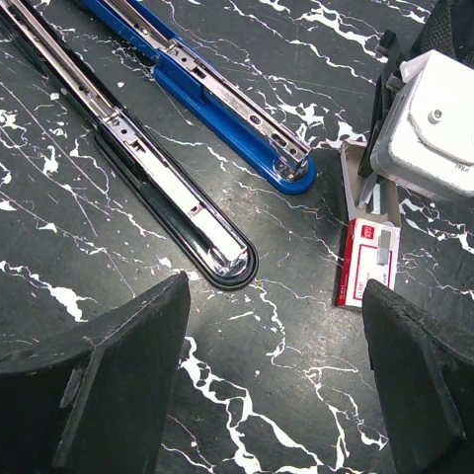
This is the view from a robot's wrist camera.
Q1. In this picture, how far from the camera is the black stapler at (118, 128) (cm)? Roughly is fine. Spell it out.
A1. Twenty-seven centimetres

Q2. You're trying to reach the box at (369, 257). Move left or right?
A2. Right

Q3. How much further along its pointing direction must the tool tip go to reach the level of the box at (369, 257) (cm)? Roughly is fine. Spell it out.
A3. Ten centimetres

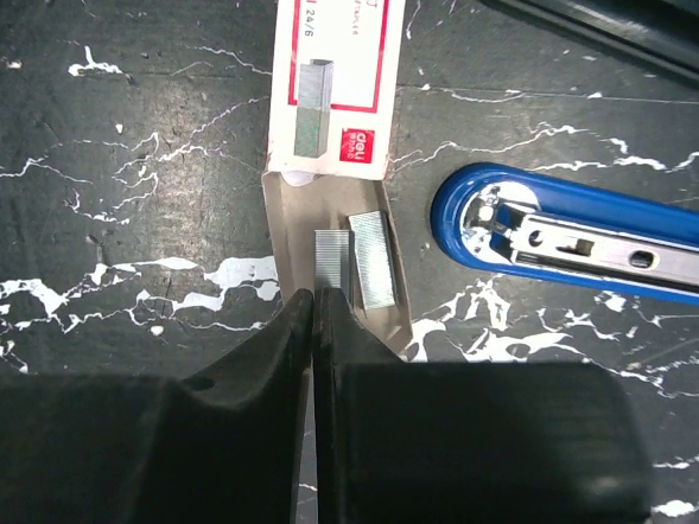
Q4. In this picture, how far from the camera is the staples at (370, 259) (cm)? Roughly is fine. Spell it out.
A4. Sixteen centimetres

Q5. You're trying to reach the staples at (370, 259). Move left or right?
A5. Right

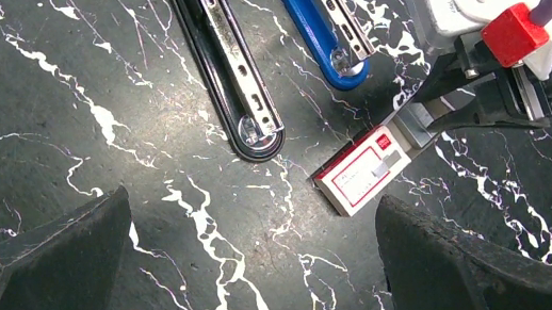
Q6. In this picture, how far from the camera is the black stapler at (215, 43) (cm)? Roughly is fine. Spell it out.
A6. Twenty-nine centimetres

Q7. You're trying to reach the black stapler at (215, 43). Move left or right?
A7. Left

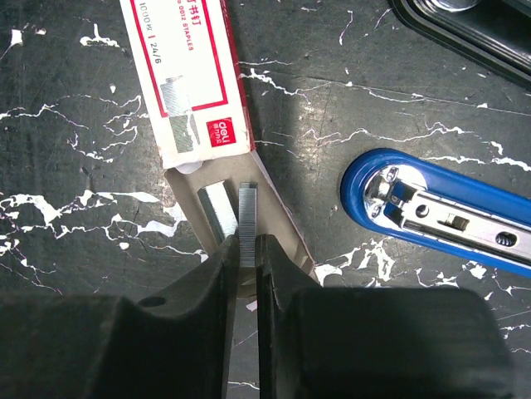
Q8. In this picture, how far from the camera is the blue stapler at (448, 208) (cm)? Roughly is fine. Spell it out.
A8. Twelve centimetres

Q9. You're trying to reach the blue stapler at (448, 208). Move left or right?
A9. Right

